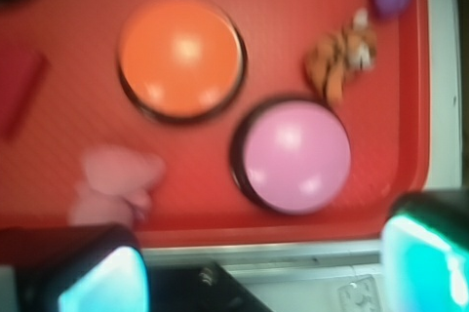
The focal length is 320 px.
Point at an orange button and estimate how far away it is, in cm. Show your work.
Pixel: (180, 47)
Edges: (119, 59), (244, 59)
Size in the image = 244 - 119 = 125 px
True size ~ 7.5 cm
Depth = focal length * true size / size in the image = 320 * 7.5 / 125 = 19.2 cm
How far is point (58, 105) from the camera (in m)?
0.213
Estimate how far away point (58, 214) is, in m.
0.212
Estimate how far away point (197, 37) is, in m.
0.195
